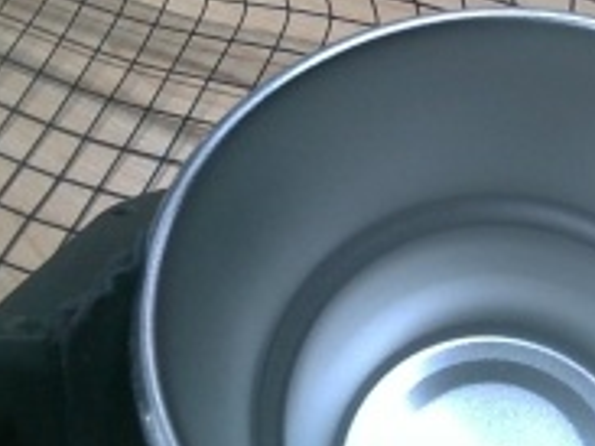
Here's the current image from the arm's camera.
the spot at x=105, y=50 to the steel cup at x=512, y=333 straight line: 15.6 cm.
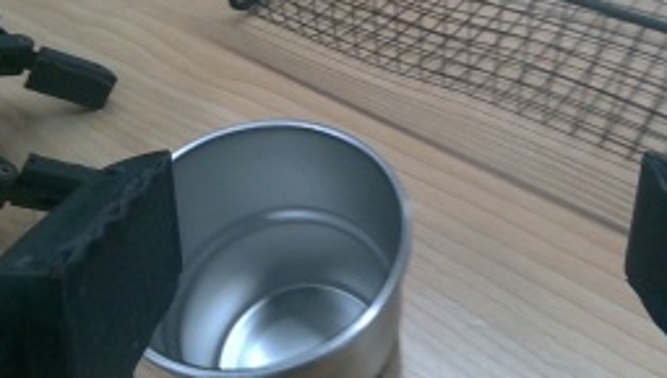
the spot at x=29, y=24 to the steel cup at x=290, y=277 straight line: 29.2 cm.
